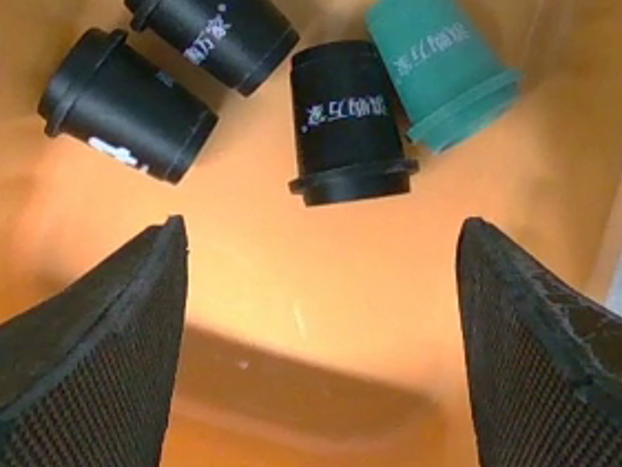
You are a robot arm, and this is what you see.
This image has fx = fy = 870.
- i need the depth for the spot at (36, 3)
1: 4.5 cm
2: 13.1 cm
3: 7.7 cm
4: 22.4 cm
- 4
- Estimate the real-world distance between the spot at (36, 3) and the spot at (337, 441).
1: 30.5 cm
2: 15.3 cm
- 2
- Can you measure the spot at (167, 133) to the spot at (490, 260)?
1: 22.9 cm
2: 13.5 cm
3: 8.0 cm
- 2
